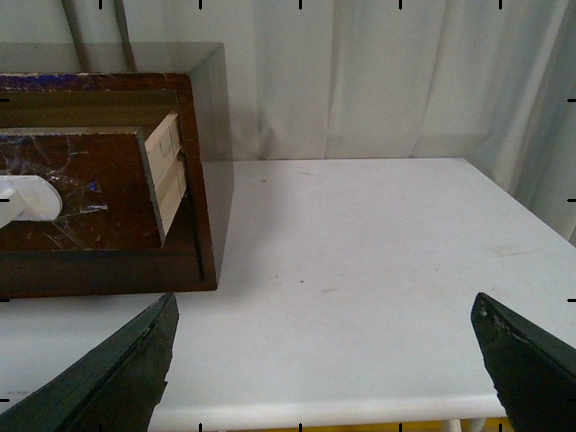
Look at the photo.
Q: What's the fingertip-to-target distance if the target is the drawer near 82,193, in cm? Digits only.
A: 17.4
